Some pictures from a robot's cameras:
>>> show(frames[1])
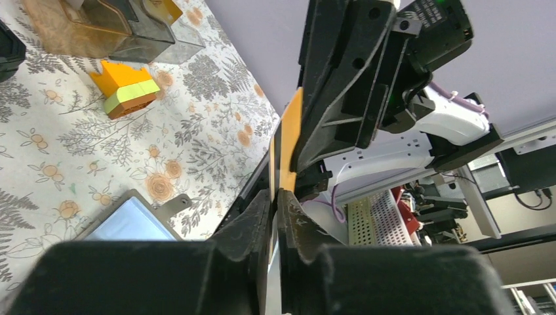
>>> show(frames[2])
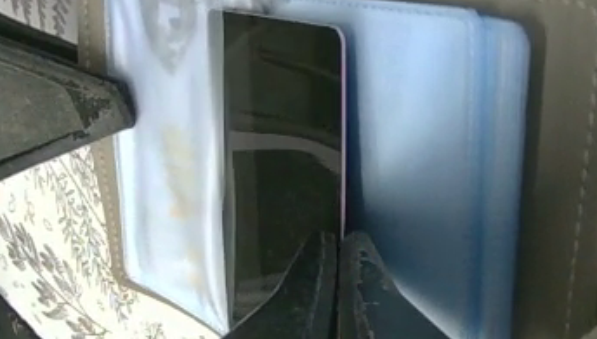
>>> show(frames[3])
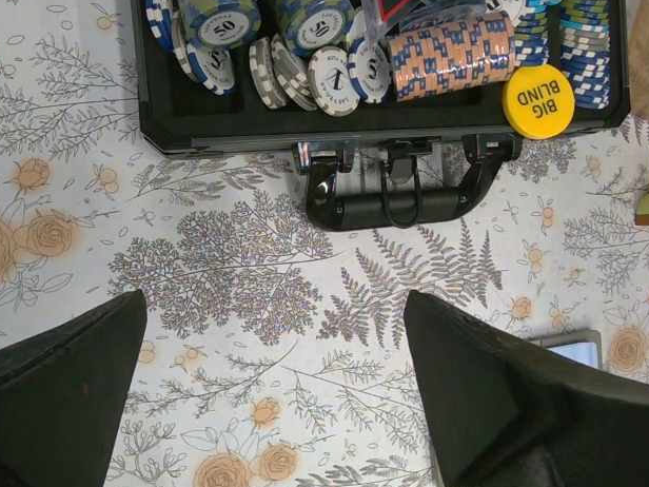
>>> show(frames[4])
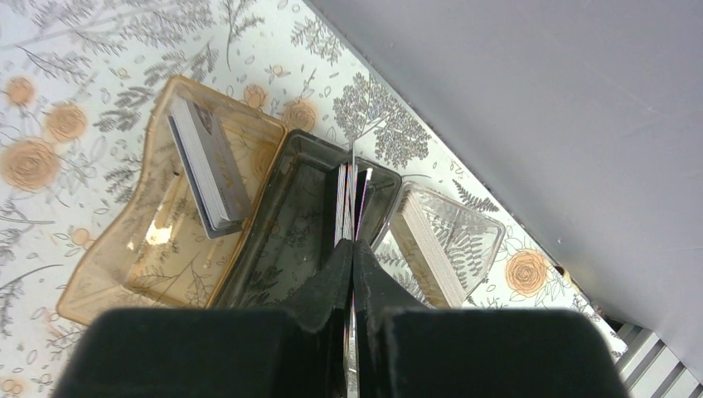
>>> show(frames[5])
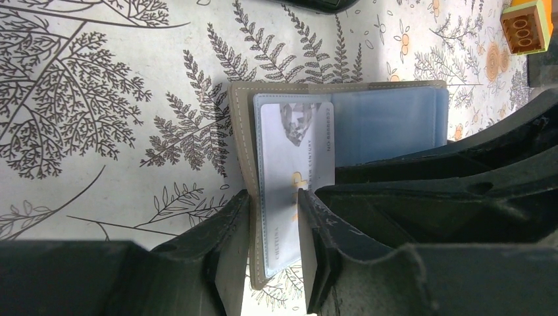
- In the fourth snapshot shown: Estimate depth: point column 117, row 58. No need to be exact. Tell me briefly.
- Close to 276 mm.
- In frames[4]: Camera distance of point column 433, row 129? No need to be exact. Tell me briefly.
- Roughly 313 mm from the viewpoint.
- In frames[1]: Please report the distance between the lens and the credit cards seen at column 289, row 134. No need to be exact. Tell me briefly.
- About 154 mm.
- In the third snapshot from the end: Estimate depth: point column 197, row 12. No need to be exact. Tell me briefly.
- Approximately 218 mm.
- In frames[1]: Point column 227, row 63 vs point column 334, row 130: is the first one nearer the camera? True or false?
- false
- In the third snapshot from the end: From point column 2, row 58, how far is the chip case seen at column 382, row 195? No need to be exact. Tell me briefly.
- Looks like 256 mm.
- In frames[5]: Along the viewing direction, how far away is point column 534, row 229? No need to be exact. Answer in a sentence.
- The camera is 103 mm from point column 534, row 229.
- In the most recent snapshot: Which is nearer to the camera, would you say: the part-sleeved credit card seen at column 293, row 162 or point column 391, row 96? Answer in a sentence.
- The closer one is the part-sleeved credit card seen at column 293, row 162.
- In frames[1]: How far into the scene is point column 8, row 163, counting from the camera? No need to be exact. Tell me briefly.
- 263 mm from the camera.
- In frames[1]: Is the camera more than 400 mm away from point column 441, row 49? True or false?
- false
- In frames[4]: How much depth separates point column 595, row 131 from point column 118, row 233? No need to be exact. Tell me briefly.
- Looks like 65 mm.
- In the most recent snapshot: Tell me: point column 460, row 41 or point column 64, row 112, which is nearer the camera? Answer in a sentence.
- It looks like point column 64, row 112 is nearer.
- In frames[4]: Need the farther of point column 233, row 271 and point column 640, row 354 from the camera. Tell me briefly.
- Farther: point column 640, row 354
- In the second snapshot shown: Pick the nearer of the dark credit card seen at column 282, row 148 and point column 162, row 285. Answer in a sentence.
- The dark credit card seen at column 282, row 148 is closer.
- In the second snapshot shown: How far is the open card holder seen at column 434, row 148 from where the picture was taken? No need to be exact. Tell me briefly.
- Roughly 131 mm.
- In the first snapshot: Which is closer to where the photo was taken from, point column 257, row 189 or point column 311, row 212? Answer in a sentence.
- Point column 257, row 189 is the nearer one.
